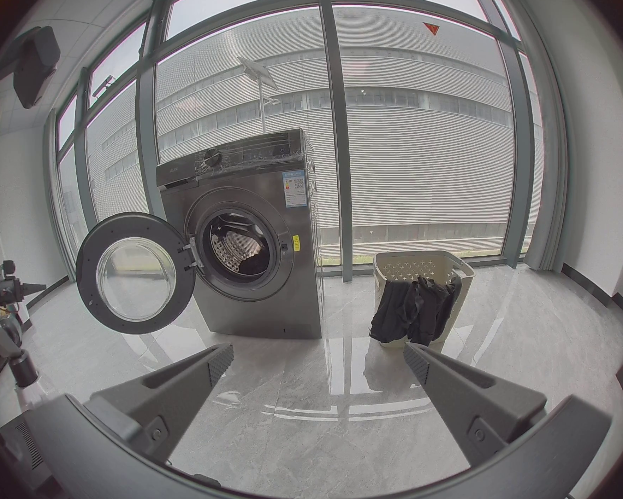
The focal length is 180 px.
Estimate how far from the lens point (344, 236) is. Relative to the camera, point (344, 236) sits at a depth of 112.4 centimetres.
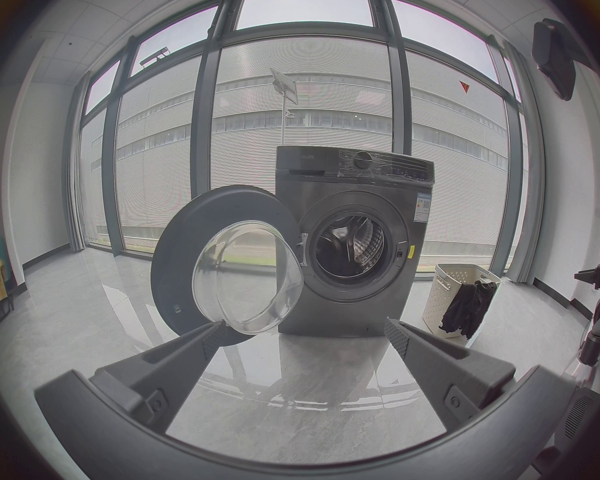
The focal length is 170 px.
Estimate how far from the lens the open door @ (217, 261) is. Relative to the camera, the open door @ (217, 261) sits at a depth of 35.3 centimetres.
